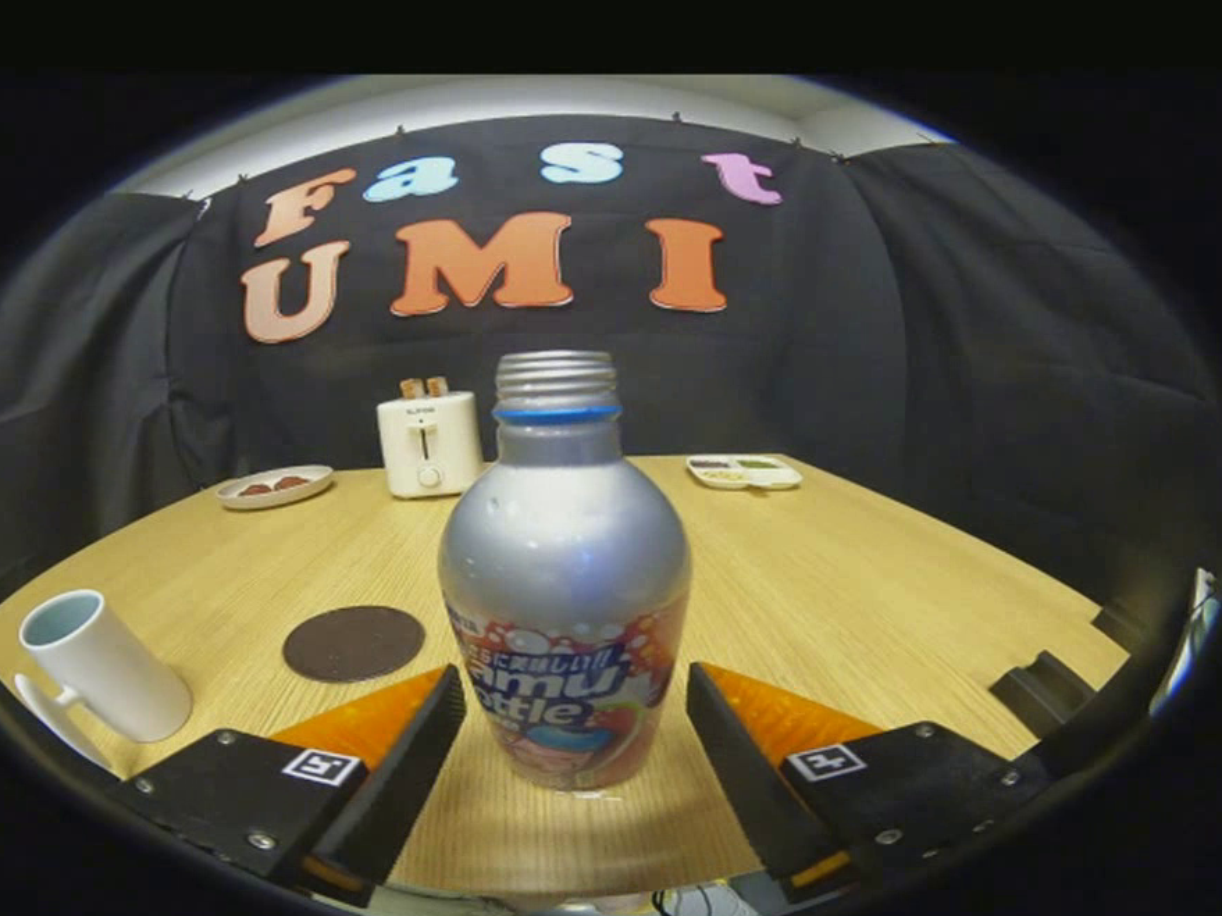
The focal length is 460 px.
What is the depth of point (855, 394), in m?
0.77
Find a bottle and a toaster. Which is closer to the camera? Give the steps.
Bottle: at (565, 584), depth ≈ 9.5 cm
Toaster: at (428, 442), depth ≈ 56.3 cm
Comparison: 9.5 < 56.3
Answer: bottle
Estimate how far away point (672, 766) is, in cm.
16.4
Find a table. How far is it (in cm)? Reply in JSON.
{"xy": [883, 584], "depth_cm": 29.8}
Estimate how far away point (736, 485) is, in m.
0.58
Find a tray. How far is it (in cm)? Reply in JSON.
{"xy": [744, 473], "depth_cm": 61.9}
